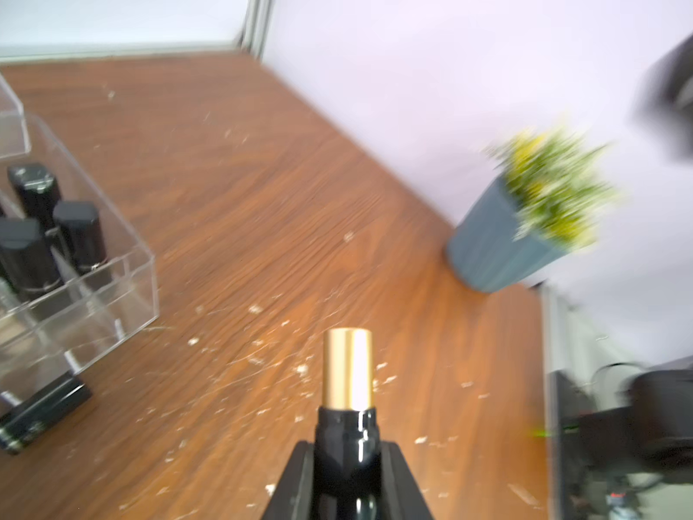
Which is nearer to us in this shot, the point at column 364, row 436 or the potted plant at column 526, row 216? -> the point at column 364, row 436
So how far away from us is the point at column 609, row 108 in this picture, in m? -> 0.408 m
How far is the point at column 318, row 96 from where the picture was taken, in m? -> 0.578 m
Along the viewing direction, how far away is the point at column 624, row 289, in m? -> 0.498 m
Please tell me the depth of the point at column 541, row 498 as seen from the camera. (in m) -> 0.286 m
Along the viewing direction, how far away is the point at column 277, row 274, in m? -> 0.300 m
